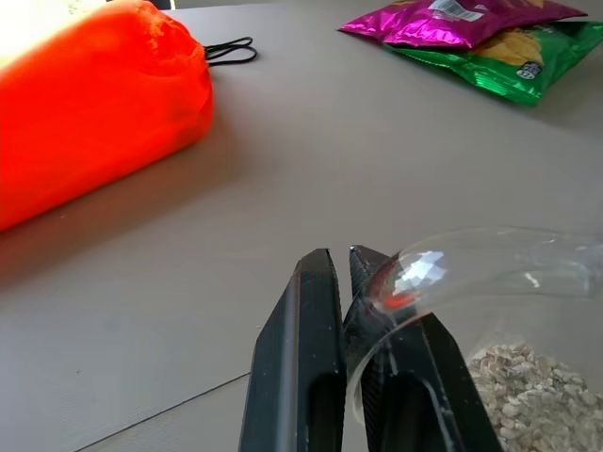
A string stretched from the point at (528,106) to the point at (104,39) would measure 0.311 metres.
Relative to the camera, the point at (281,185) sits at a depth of 0.214 metres.
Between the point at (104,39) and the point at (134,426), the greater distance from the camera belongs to the point at (104,39).
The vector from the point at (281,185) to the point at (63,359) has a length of 0.131 metres.
